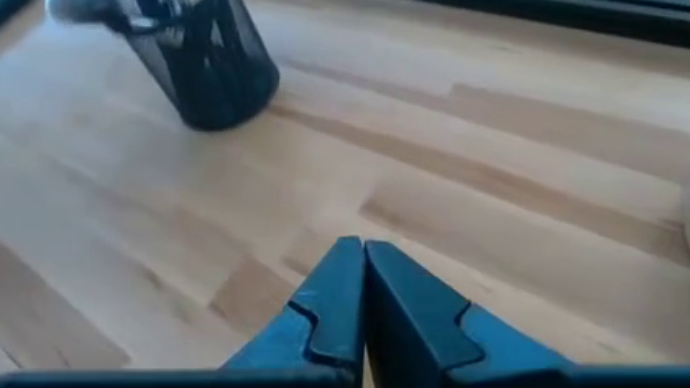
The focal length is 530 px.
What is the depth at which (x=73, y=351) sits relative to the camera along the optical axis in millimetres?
305

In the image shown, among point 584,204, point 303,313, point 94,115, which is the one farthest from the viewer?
point 94,115

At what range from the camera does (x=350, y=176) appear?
1.074ft

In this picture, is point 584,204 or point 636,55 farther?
point 636,55

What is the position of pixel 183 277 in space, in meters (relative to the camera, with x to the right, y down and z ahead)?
(-0.096, 0.049, 0.315)

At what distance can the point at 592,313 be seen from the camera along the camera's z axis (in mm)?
250

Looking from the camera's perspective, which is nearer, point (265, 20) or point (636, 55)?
point (636, 55)

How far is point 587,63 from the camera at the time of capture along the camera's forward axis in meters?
0.333

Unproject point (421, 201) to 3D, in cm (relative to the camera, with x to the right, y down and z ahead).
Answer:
(4.2, 0.4, 30.5)

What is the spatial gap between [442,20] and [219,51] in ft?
0.537

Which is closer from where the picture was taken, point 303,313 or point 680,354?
point 303,313

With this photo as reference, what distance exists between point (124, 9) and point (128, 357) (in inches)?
7.94

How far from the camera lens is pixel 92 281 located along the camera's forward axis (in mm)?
331

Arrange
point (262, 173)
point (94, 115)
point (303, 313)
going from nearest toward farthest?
point (303, 313) < point (262, 173) < point (94, 115)

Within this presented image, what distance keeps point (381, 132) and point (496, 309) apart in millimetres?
133

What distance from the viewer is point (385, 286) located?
8.4cm

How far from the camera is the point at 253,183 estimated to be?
0.344 metres

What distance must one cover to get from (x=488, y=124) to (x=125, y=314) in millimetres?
243

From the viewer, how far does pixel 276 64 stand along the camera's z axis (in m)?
0.407

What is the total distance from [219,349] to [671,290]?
218 mm

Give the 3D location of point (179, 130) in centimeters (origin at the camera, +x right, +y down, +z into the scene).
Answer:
(-12.3, -4.7, 39.2)

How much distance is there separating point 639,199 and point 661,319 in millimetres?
63

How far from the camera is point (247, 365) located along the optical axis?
59mm
